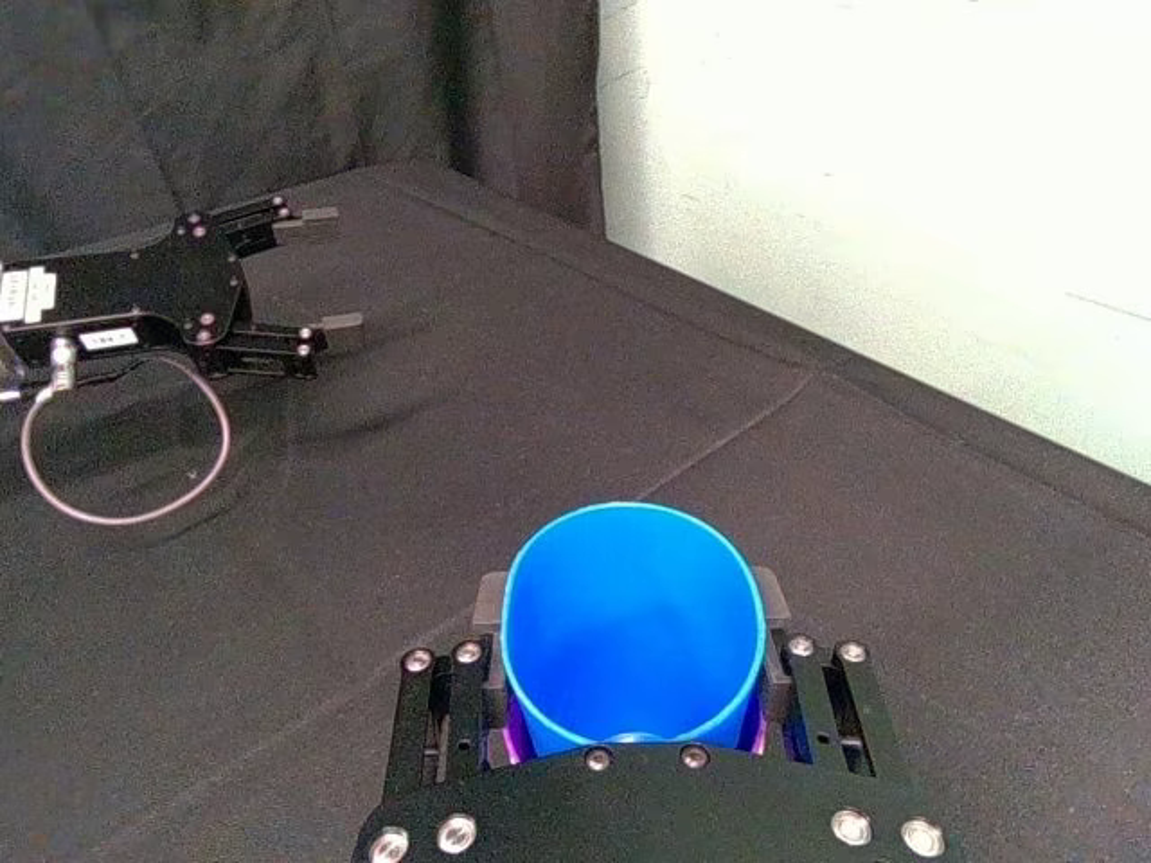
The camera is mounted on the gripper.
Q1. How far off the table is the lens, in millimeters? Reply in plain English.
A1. The camera is at 250 mm.

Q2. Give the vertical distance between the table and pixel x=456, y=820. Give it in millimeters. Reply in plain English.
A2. Its height is 147 mm.

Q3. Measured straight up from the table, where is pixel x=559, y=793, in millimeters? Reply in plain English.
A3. Its height is 146 mm.

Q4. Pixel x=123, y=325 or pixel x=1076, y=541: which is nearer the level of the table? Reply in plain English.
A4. Pixel x=1076, y=541 is lower.

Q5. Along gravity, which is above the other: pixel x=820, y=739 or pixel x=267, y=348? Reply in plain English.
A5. Pixel x=820, y=739 is higher.

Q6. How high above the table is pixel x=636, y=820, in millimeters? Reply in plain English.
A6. It's 146 mm up.

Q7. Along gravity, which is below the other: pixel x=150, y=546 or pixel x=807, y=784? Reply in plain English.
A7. It's pixel x=150, y=546.

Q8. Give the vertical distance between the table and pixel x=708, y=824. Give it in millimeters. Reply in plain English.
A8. It's 146 mm up.

